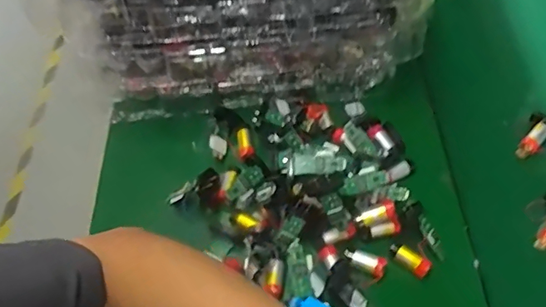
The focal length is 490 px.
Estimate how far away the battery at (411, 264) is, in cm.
41.2
